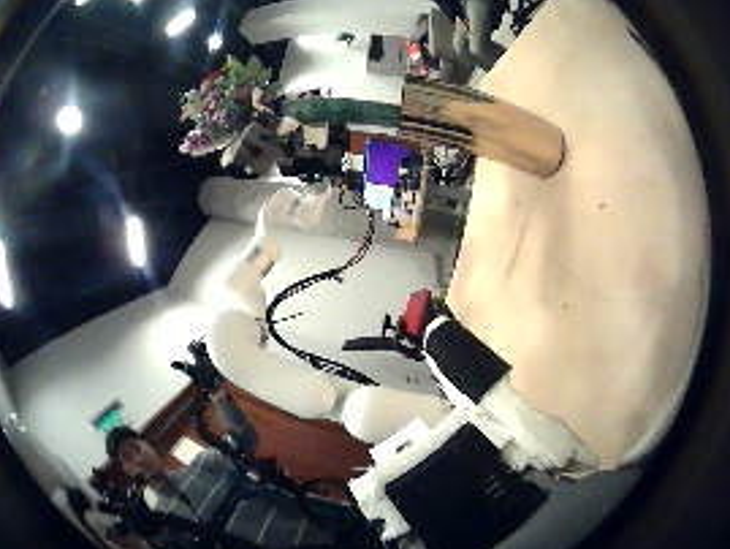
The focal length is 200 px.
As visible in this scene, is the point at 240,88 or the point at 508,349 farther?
the point at 508,349

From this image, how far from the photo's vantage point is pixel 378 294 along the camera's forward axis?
2618mm

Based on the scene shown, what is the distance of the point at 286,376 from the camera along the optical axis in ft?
1.087

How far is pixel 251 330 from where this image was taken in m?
0.343

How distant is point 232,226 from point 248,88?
357.2cm

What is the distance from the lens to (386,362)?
2.155 metres

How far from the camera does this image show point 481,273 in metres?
0.503

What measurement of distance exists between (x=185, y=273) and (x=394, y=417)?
351.3 centimetres

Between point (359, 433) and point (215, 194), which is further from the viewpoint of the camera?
point (215, 194)

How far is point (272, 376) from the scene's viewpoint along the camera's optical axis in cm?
32.2

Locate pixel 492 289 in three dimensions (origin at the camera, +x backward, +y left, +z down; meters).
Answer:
(-0.440, -0.290, 0.038)

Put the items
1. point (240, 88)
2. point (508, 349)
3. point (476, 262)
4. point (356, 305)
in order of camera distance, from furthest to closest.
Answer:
point (356, 305) > point (476, 262) > point (508, 349) > point (240, 88)

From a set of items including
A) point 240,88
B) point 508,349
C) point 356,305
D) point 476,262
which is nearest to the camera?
point 240,88

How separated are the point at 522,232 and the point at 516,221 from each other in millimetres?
31

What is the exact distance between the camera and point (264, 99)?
9.22 inches

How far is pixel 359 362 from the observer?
84.01 inches

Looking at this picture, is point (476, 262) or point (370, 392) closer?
point (370, 392)

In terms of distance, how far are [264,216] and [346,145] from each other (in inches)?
11.43

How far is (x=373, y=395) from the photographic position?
32.0 centimetres

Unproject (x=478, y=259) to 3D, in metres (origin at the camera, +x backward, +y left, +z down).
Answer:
(-0.526, -0.305, -0.034)

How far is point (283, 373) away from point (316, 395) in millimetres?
69

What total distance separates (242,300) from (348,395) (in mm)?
279

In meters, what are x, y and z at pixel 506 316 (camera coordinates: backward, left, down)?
(-0.371, -0.280, 0.087)
